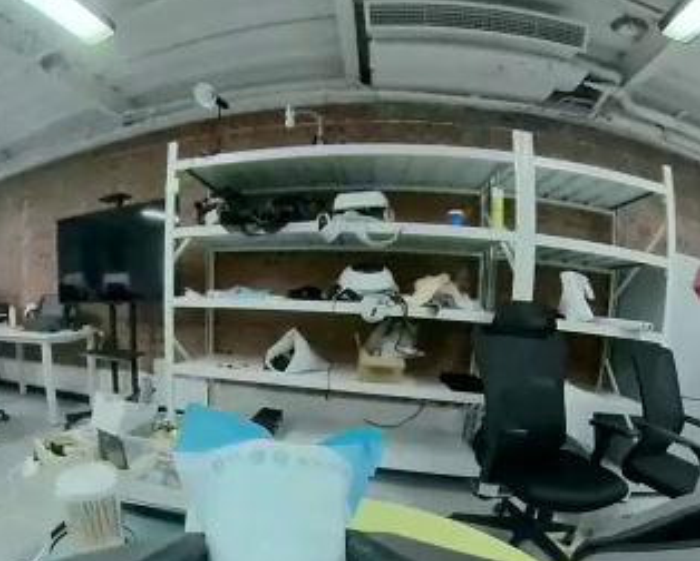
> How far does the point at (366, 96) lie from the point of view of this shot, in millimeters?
Around 2677 mm.
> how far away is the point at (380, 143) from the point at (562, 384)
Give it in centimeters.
Somewhere around 209.1 cm.
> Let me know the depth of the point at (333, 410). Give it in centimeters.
It's about 247.9 cm away.
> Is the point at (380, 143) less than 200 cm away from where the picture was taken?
no
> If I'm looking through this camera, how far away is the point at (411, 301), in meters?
1.967 m or so.
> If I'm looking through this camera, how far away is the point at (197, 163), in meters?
Maybe 2.041 m.
